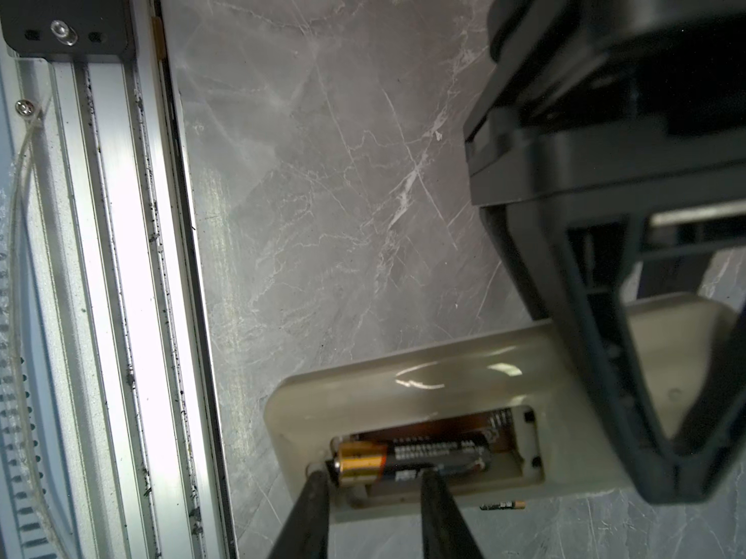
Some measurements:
Q: What lateral correction lines the TCP up with the battery at (366,461) (mm)? Digits only. Count right as positive.
A: -3
Q: Vertical offset of the battery at (366,461) w.r.t. gripper axis, gripper frame. [mm] Digits only. Count up as positive.
A: 6
